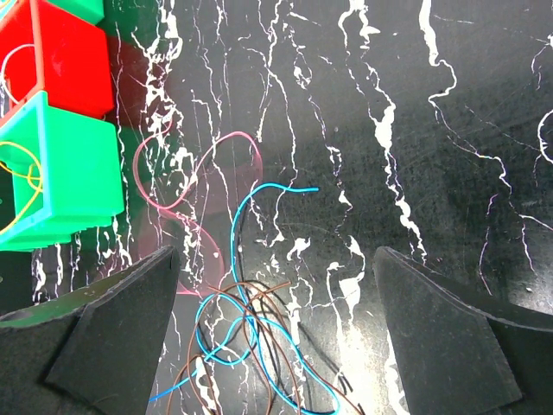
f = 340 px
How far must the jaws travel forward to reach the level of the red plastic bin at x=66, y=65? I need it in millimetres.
Around 250 mm.

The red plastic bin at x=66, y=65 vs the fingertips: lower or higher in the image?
Higher.

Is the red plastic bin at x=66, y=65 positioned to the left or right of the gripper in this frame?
Left.

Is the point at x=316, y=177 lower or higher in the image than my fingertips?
Higher.

